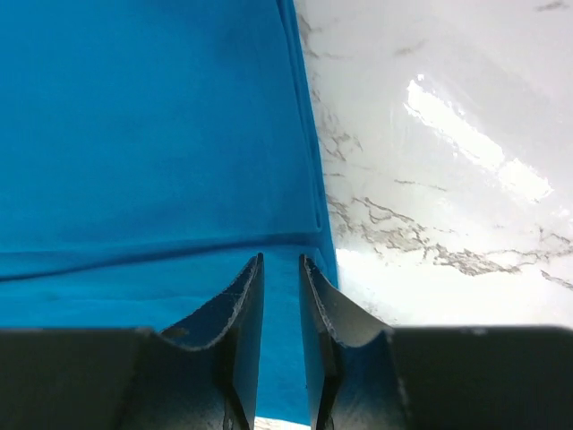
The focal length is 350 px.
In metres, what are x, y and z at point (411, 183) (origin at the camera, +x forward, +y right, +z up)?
(0.144, 0.052, 0.013)

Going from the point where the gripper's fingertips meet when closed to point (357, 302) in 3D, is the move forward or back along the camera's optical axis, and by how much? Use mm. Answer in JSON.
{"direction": "forward", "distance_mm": 21}

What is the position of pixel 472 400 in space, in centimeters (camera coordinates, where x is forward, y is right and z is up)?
(3.0, 1.6, -1.6)

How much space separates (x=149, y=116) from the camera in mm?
152

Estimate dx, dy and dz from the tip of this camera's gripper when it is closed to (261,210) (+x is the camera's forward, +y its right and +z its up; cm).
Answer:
(0.8, -0.8, 2.3)

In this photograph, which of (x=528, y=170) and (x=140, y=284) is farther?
(x=140, y=284)

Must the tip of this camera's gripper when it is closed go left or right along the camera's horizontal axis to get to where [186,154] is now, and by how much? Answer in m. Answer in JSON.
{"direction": "left", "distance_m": 0.042}

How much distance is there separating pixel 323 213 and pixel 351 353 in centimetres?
11.5

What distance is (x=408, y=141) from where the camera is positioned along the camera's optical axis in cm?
13.8

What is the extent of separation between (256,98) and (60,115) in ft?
0.311

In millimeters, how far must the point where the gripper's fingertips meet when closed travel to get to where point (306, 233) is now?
19

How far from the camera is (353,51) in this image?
0.130 meters

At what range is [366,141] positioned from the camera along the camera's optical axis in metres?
0.141

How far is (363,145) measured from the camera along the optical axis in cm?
14.2

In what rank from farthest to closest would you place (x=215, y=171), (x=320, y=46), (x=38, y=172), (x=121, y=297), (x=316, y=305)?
1. (x=121, y=297)
2. (x=38, y=172)
3. (x=215, y=171)
4. (x=320, y=46)
5. (x=316, y=305)

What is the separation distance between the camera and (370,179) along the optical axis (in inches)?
5.77

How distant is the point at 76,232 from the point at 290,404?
0.505 feet

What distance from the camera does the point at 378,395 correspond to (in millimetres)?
36

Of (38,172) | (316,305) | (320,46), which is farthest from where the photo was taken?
(38,172)

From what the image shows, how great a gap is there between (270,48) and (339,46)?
2.6 cm

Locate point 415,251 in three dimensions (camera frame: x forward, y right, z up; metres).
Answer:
(0.154, 0.058, -0.016)

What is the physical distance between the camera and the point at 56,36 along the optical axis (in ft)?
0.478

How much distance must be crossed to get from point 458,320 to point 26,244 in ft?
0.763

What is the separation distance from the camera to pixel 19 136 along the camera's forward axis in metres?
0.170

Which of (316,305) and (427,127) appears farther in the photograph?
(427,127)

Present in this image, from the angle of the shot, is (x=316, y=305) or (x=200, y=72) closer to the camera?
(x=316, y=305)

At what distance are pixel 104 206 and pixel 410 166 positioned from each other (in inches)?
5.78
